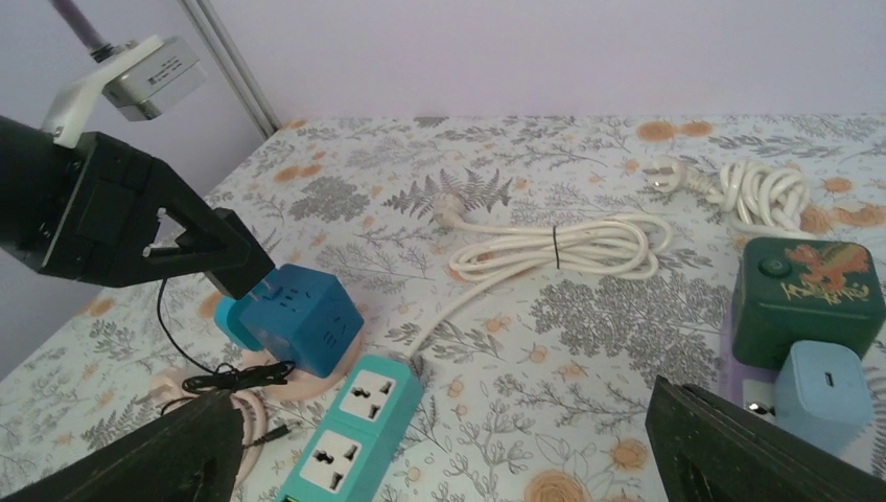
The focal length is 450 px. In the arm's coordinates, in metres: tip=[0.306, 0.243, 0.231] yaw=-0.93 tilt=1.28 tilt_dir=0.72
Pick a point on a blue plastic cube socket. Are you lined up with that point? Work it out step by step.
Blue plastic cube socket: pixel (303, 327)
Going straight down, the gripper lands: below the picture
Offset right in the picture ≈ -0.144 m
Offset up in the picture ≈ 0.148 m
Picture right, in the arm's axes = (cos(yaw), sin(yaw)) = (cos(-0.93), sin(-0.93)) = (0.598, -0.802)
Picture up, in the arm's axes = (-sin(yaw), cos(yaw)) = (0.802, 0.598)
Move = offset right · picture right + offset up · picture up = -0.144 · (0.598, -0.802) + 0.148 · (0.802, 0.598) = (0.033, 0.204) m
New position = tip + move = (0.306, 0.243) + (0.033, 0.204) = (0.339, 0.447) m
Distance to move = √(0.033² + 0.204²) = 0.207 m
Lined up (within 0.02 m)? 0.207 ≥ 0.02, so no
